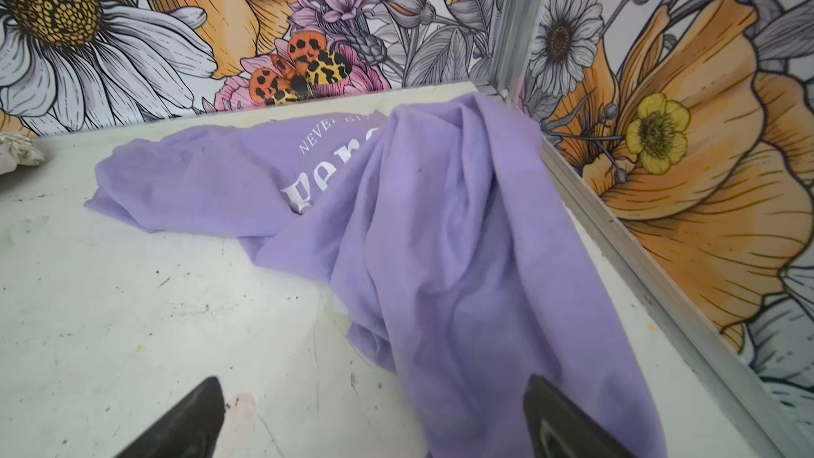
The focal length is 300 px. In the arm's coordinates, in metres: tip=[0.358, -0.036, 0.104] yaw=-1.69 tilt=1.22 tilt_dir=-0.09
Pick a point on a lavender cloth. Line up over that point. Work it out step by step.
Lavender cloth: pixel (436, 235)
Going straight down, the gripper lands at: (383, 448)
Error right in the image ≈ 0.036 m
Error up in the image ≈ 0.083 m
Image right, in the arm's axes = (cos(yaw), sin(yaw)) = (cos(-1.69), sin(-1.69)) = (-0.119, -0.993)
Image up, in the arm's axes = (-sin(yaw), cos(yaw)) = (0.993, -0.119)
Move = error right · image right + error up · image up = 0.036 · (-0.119, -0.993) + 0.083 · (0.993, -0.119) = (0.078, -0.046) m
Goal = tip + move = (0.358, -0.036) + (0.078, -0.046) = (0.436, -0.082) m
Length of the move = √(0.078² + (-0.046)²) = 0.091 m
Lined up before moving (within 0.02 m)? 0.091 ≥ 0.02, so no
